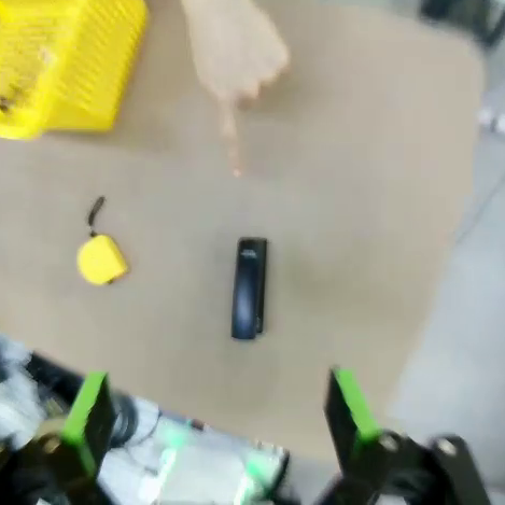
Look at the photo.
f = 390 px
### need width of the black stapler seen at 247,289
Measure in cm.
3.4

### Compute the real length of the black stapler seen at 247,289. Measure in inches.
4.5

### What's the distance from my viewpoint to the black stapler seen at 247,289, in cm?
42.7

